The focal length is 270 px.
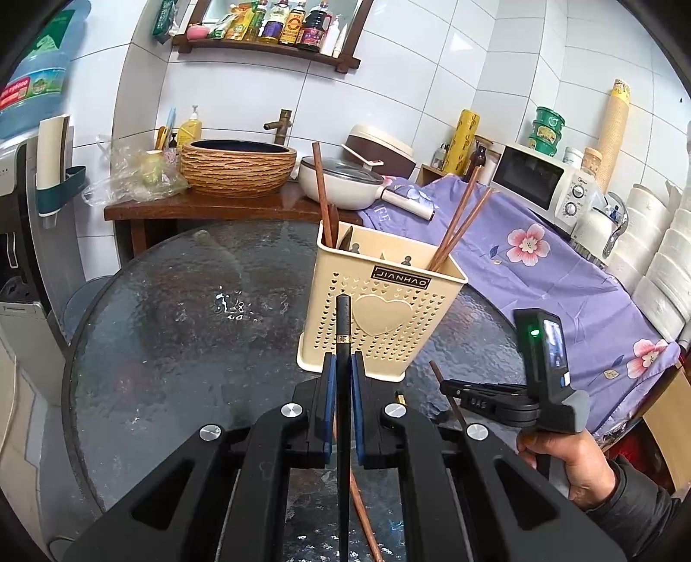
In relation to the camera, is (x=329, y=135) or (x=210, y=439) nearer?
(x=210, y=439)

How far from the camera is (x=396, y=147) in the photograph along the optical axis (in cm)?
94.1

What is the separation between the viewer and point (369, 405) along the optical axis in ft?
0.274

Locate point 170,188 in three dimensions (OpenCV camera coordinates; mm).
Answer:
(-500, -293, 598)

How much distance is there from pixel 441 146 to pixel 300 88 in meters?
0.777

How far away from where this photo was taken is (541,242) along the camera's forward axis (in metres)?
0.697

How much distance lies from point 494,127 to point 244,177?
119.4 cm

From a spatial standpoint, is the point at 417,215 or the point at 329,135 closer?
the point at 417,215

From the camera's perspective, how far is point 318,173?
0.747ft

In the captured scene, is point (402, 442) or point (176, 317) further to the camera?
point (176, 317)

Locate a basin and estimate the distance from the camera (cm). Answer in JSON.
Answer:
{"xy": [237, 167], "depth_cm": 61.0}

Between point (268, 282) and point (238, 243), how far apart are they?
5.63 inches

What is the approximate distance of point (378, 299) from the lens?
0.237m

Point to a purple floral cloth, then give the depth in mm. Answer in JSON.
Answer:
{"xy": [540, 268], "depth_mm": 683}

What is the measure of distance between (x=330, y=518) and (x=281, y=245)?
19.03 inches

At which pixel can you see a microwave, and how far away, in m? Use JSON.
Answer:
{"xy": [544, 185], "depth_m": 0.736}

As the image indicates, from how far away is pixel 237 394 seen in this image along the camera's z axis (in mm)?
245

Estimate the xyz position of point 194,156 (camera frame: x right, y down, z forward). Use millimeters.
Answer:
(-415, -371, 578)

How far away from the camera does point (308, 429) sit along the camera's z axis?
0.074 metres

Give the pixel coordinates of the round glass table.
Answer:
(172,311)

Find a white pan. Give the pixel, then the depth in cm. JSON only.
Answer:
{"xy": [341, 182], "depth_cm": 72.8}

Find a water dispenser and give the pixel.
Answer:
(21, 194)

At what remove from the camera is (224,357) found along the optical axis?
279 mm
